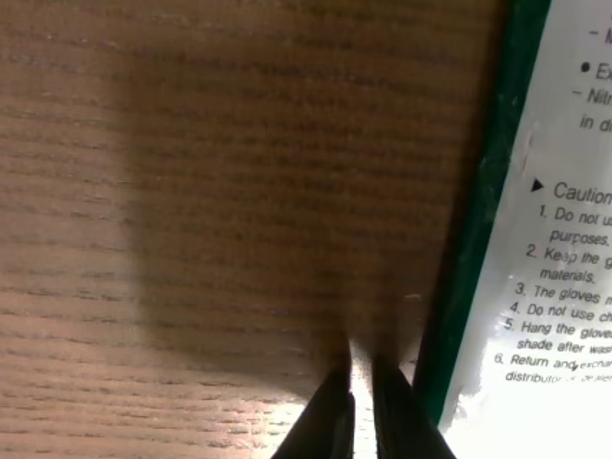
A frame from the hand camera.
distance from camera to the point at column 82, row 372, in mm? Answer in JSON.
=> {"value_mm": 96}
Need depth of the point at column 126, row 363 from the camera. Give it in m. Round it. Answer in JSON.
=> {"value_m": 0.09}
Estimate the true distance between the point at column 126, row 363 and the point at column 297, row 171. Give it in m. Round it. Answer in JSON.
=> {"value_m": 0.05}
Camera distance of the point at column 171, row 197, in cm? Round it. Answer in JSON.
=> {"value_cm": 8}
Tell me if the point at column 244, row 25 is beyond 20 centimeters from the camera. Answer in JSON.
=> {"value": false}
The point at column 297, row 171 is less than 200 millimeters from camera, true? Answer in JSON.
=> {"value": true}
